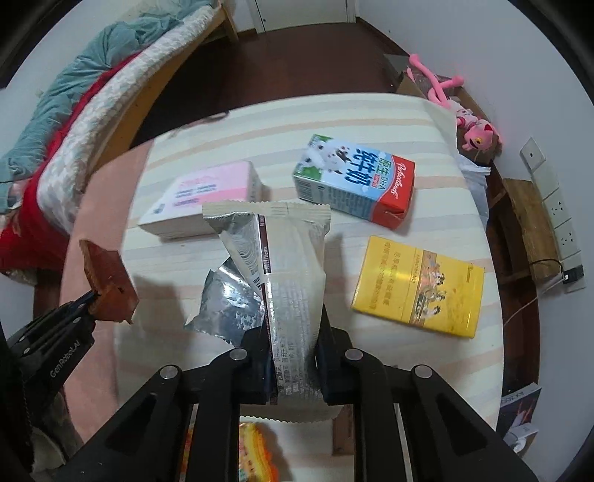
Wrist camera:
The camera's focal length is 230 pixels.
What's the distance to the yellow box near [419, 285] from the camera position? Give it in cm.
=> It's about 14.1 cm away.
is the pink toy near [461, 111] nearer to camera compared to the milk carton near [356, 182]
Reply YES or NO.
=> NO
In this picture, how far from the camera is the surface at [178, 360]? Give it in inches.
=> Close to 6.4 in.
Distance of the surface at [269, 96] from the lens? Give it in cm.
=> The camera is 92.3 cm from the surface at [269, 96].
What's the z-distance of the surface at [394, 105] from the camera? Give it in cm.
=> Approximately 21.7 cm.
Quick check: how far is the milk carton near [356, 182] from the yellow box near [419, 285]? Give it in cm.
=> My estimate is 8.4 cm.
